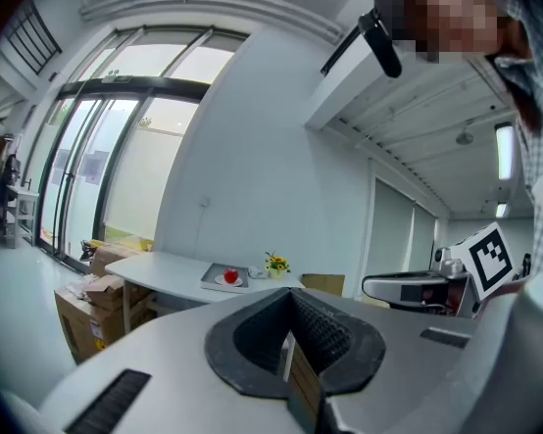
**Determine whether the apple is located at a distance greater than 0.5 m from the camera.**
yes

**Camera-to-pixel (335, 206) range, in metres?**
1.59

